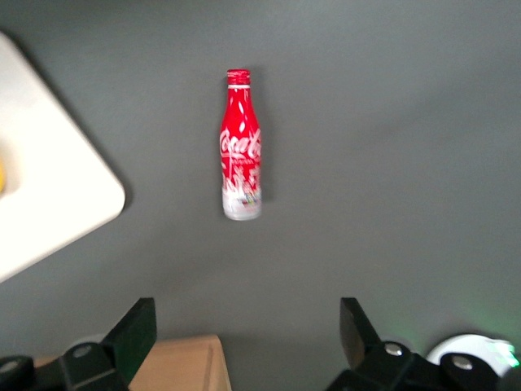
Depth to the bottle at pixel (x=239, y=140), please.
Approximately 38.7 centimeters.
How big is the bottle at pixel (x=239, y=140) along its longest side?
Best guess, 19.2 centimeters.
Wider than 4 centimeters? I mean the bottle at pixel (x=239, y=140).
yes
